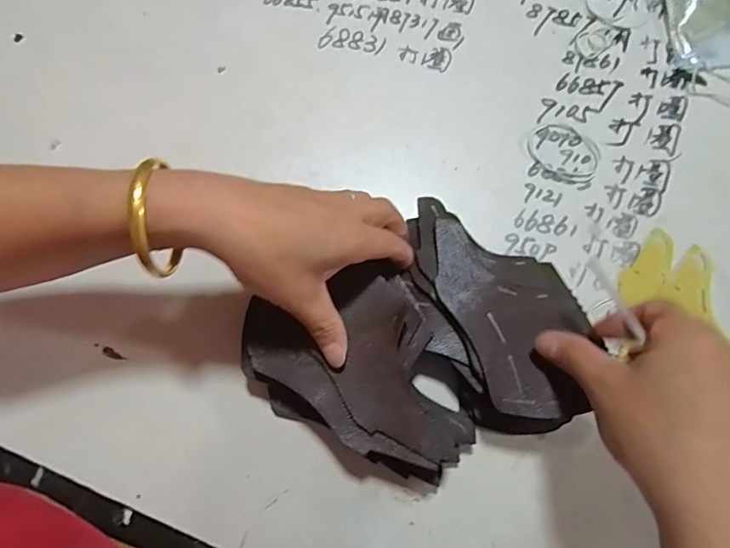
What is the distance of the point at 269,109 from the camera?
0.422 meters

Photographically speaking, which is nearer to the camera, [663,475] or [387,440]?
[663,475]

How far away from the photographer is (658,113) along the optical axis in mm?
414

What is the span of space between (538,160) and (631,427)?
250mm

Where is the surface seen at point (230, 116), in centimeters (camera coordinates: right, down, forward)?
(-12.0, -14.1, 42.9)

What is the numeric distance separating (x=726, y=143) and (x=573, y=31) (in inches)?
6.43

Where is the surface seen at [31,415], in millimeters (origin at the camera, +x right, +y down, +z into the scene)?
(-242, 103, 349)

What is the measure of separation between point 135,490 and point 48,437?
0.248ft

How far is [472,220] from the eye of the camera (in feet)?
1.283

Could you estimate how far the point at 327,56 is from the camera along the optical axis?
0.436 meters

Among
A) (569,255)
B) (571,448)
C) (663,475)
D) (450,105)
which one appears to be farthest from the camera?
(450,105)

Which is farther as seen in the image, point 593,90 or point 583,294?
point 593,90

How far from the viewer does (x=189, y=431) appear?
344 millimetres

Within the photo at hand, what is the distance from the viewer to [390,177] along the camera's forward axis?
0.398 meters

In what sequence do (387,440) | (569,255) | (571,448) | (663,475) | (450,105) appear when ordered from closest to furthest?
(663,475) → (387,440) → (571,448) → (569,255) → (450,105)

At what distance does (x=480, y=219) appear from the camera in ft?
1.284

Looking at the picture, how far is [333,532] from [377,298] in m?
0.159

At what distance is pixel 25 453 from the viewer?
0.339 m

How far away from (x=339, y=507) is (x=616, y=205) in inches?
12.35

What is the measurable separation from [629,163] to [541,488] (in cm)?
26.8

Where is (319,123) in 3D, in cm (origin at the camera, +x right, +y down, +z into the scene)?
(-3.9, -13.0, 41.7)

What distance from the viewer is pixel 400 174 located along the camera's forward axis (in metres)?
0.399
